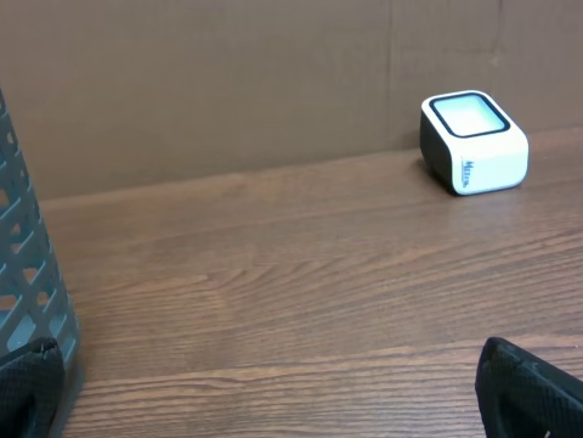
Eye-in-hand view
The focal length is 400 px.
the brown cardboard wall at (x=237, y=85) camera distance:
22.2 inches
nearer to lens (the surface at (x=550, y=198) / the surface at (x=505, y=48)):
the surface at (x=550, y=198)
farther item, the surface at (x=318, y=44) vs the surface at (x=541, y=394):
the surface at (x=318, y=44)
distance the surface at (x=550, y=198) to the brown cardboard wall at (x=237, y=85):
16.4 inches
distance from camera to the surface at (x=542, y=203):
17.5 inches
